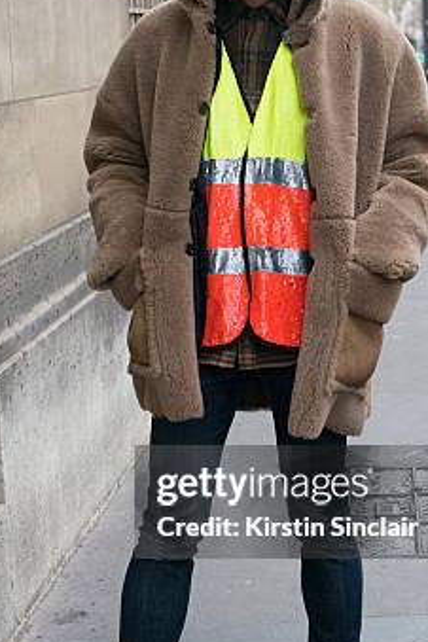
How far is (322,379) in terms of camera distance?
3.55 meters

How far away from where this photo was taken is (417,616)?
4.80 m

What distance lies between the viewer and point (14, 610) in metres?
4.72

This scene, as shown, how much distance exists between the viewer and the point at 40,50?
572 centimetres

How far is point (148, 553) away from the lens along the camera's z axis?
3651 millimetres

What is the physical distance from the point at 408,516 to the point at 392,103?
242 centimetres

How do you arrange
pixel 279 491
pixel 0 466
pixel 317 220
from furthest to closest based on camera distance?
pixel 279 491, pixel 0 466, pixel 317 220

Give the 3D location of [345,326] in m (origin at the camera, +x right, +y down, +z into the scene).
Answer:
(0.28, 0.01, 3.59)

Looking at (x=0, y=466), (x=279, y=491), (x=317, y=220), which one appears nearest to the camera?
(x=317, y=220)

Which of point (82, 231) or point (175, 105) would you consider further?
point (82, 231)

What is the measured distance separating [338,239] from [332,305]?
139 mm

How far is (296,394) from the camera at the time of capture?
11.7 feet

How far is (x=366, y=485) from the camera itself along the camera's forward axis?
621cm

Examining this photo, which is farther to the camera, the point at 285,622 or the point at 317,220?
the point at 285,622

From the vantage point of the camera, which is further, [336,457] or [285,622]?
[285,622]

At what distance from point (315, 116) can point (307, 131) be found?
35 millimetres

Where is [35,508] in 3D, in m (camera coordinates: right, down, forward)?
(-0.53, 0.55, 5.03)

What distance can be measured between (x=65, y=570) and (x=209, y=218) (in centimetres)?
204

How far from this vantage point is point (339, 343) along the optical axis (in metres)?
3.57

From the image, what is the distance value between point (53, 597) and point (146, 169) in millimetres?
1799

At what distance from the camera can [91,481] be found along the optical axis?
5843 mm

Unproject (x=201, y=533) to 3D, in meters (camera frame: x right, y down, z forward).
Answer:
(-0.03, 0.47, 3.73)

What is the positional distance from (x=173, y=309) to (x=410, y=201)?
550 millimetres
